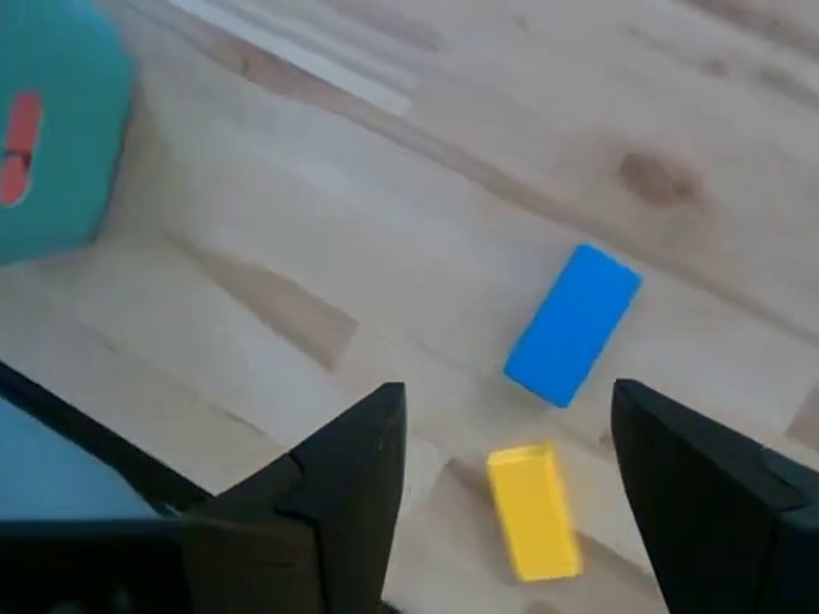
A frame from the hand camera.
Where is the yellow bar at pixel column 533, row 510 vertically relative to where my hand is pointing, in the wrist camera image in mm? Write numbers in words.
One hundred nineteen millimetres down

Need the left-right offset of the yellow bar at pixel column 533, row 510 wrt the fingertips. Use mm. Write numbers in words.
Twenty-one millimetres to the right

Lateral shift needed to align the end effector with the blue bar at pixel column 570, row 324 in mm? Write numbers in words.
Thirty-four millimetres to the right

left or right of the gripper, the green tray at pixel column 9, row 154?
Left

